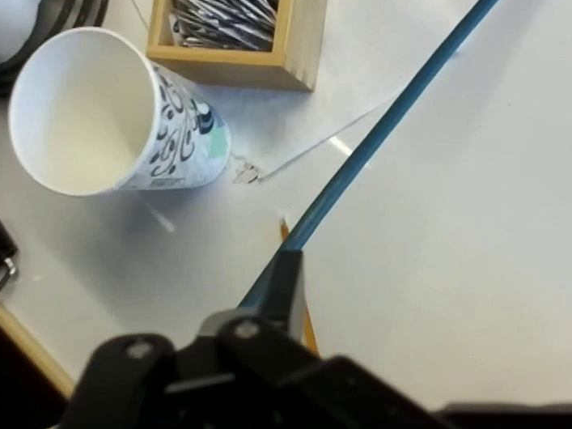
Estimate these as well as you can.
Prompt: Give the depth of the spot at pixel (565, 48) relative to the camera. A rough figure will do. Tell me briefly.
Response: In camera coordinates, the spot at pixel (565, 48) has a depth of 34 centimeters.

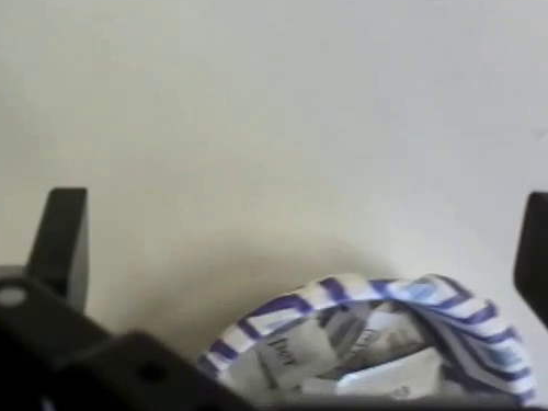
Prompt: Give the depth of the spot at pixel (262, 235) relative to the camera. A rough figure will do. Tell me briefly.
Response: In camera coordinates, the spot at pixel (262, 235) has a depth of 31 centimeters.

